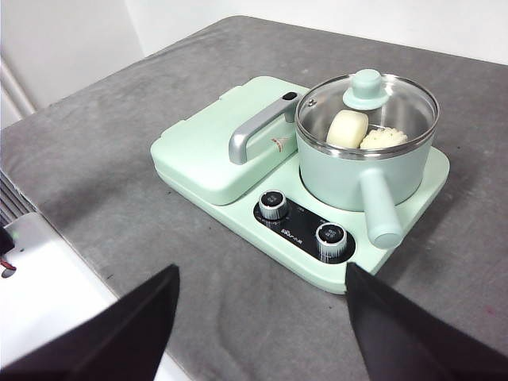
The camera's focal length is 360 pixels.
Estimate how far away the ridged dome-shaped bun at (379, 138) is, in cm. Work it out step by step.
Real size ≈ 5.0 cm
Endpoints: (360, 143), (404, 133)
Size in pixels = √((404 − 360)² + (143 − 133)²) = 45 px
Depth = focal length × real size / size in pixels = 360 × 5.0 / 45 = 40.0 cm
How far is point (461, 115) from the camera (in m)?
0.608
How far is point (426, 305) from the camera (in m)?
0.388
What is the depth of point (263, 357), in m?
0.372
